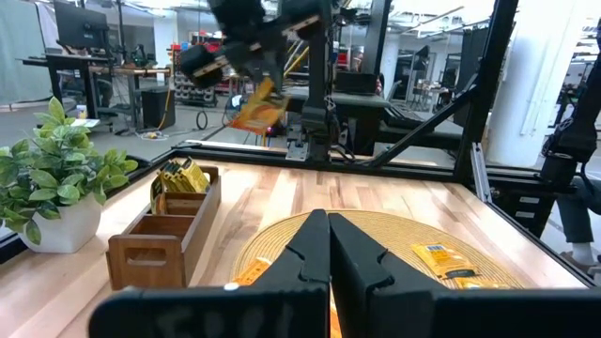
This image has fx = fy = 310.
1. Given the gripper's current pointing direction, how far ahead of the fingertips is the wooden box seen at (x=153, y=253)? Roughly is fine.
0.18 m
2. In image terms, is the wooden box seen at (x=153, y=253) left of the end effector?
Yes
3. Compute the distance between the fingertips and the yellow packet seen at (x=445, y=261). Roughly is fine.
0.27 m
4. Before grasping, in my camera's picture, do I need to go up or down to point straight at the wooden box seen at (x=153, y=253)?
Down
